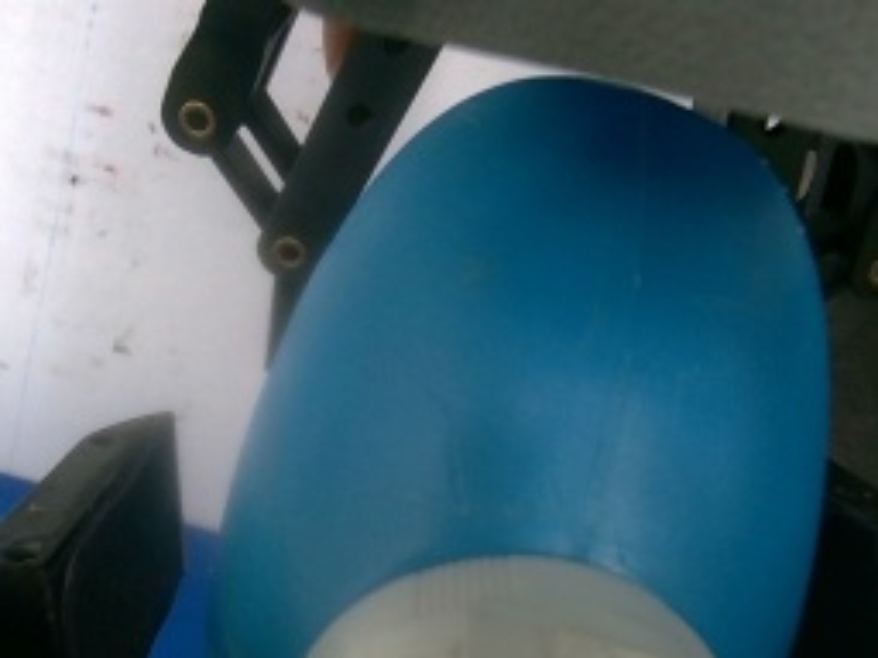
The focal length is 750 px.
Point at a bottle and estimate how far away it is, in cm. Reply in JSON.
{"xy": [526, 505], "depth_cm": 6.7}
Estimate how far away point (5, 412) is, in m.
0.36
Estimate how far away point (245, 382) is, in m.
0.35
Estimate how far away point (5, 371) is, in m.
0.35
